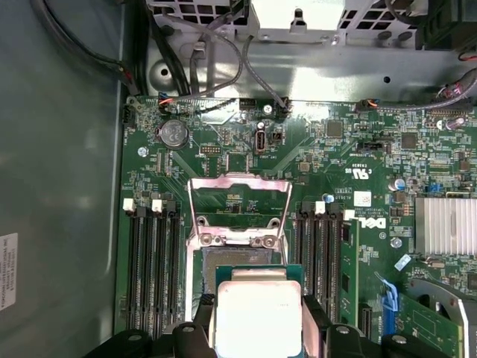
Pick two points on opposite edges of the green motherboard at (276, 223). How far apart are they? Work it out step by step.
Real span ≈ 22.5 cm
Edges: (119, 217), (415, 230)
Span in pixels = √((415 - 119)² + (230 - 217)²) = 296 px
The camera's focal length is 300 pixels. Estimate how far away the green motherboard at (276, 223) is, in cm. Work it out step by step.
Distance = focal length × real span / span in pixels = 300 × 22.5 / 296 = 22.8 cm
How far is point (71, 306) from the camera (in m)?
0.169
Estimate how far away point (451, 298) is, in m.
0.162
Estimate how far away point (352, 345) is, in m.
0.092
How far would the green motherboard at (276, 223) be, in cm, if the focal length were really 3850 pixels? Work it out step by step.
Distance = focal length × real span / span in pixels = 3850 × 22.5 / 296 = 292.7 cm
